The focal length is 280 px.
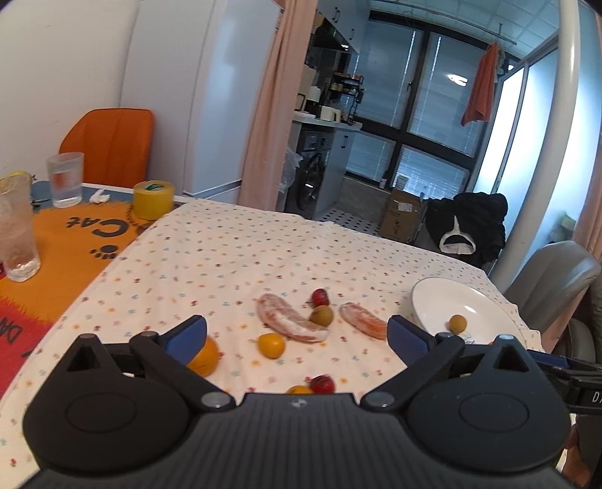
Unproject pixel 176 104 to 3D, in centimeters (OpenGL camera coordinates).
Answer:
(-44.2, 53.5, -84.6)

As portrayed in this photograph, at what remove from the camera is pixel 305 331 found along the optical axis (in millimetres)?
285

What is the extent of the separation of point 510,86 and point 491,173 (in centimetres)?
84.0

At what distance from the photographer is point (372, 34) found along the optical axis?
2252mm

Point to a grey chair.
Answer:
(553, 278)

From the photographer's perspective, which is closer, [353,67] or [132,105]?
[132,105]

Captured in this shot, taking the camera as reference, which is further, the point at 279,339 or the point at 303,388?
the point at 279,339

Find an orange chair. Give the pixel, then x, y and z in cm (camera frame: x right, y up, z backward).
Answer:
(113,145), at (-72.3, 41.4, -85.9)

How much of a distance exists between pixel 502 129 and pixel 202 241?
2.417m

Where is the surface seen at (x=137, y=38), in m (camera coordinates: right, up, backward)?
(-0.692, 0.915, -0.784)

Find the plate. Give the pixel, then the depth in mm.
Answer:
(444, 301), 395 mm

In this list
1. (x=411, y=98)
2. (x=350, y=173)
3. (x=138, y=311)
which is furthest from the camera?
(x=350, y=173)

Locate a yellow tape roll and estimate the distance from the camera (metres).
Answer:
(154, 199), 0.438 metres

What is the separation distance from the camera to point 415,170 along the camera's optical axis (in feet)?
8.676

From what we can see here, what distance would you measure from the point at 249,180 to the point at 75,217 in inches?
36.26

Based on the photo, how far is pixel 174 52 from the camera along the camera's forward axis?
0.768 meters

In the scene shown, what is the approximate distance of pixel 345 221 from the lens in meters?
2.721

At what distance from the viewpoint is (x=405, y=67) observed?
2.265 metres

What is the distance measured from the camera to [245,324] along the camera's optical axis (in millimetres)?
294

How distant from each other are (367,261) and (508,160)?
1819 millimetres

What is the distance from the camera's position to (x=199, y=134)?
0.878m
